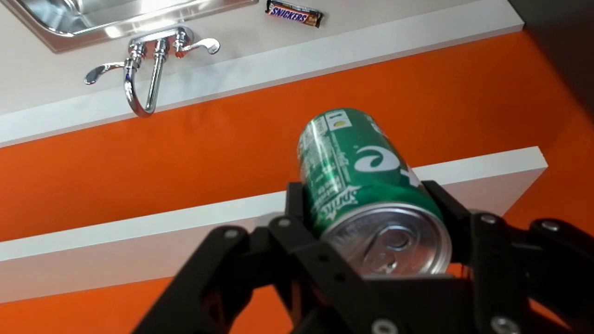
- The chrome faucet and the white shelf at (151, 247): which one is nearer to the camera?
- the white shelf
